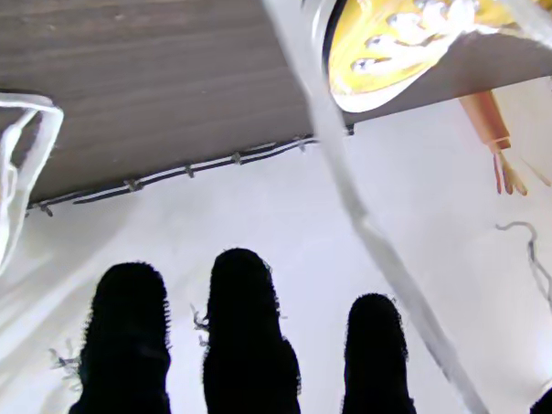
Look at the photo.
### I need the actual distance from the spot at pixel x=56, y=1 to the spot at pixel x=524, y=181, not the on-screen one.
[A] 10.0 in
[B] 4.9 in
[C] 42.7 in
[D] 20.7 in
[D] 20.7 in

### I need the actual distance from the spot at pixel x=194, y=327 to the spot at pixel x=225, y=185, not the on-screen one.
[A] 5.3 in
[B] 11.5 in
[A] 5.3 in

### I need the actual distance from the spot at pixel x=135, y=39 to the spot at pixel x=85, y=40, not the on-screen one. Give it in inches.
0.8 in

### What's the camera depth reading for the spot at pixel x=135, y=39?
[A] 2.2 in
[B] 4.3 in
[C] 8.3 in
[C] 8.3 in

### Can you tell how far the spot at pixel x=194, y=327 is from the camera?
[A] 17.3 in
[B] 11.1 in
[A] 17.3 in

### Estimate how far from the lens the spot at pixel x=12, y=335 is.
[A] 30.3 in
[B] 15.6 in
[B] 15.6 in

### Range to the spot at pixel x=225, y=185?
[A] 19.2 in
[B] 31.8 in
[A] 19.2 in

